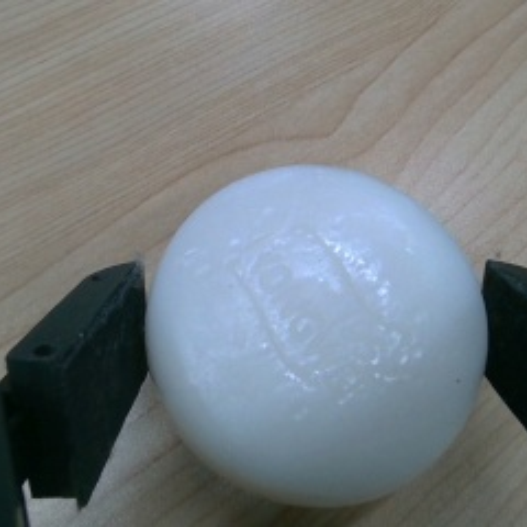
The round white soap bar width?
55 mm
